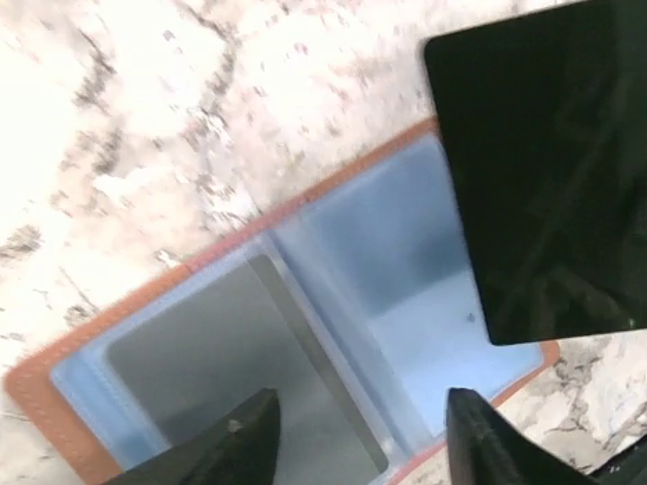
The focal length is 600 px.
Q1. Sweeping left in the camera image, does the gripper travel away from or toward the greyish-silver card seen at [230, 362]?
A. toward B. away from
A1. A

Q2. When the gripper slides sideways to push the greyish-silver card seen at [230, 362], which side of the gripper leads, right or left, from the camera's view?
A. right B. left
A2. B

